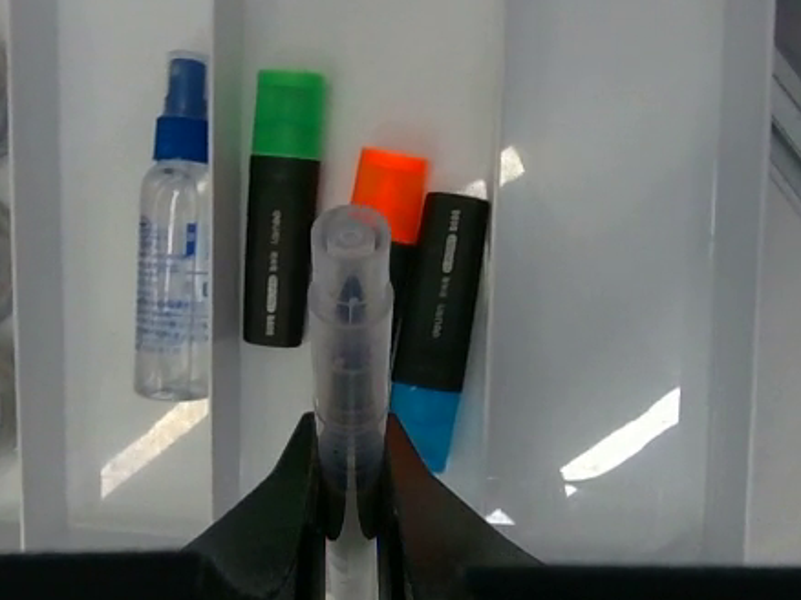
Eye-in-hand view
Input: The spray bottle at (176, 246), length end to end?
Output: 130 mm
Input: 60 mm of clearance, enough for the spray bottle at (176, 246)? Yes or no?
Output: Yes
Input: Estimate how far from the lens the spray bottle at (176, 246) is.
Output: 273 mm
